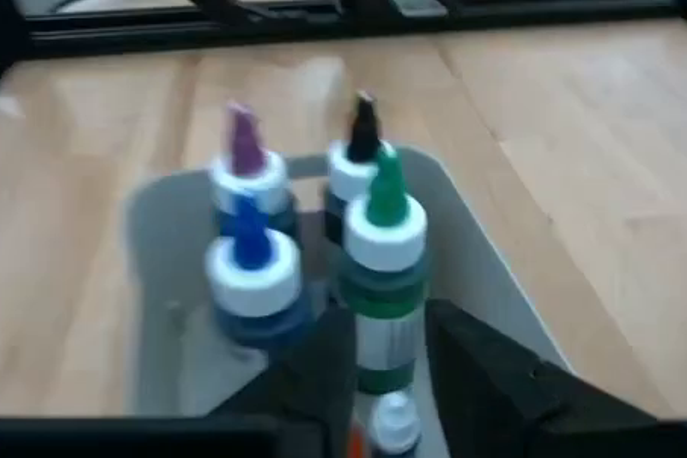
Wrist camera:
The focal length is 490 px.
how much do i slide the jaws over and up or down so they're lined up on the purple-tipped bottle at [247, 170]
Give it in mm.
Answer:
46 to the left / 13 up
Find: distance between gripper tips and the black-tipped bottle at [361, 150]. Give it in mm. Digits only.
Answer:
91
Distance the end effector must still advance to draw even with the purple-tipped bottle at [247, 170] in mm? Digits only.
Answer:
83
Is the blue-tipped bottle at [254, 275] on the gripper's line, within 17 mm? Write 1 for yes and 0 for no.
Answer:
0
Fingertips to the green-tipped bottle at [385, 285]: how far in mm? Digits only.
Answer:
62
With 35 mm more along my pointing direction, would I still be short of the smaller bottle at [390, 428]? Write 1 for yes and 0 for no.
Answer:
1
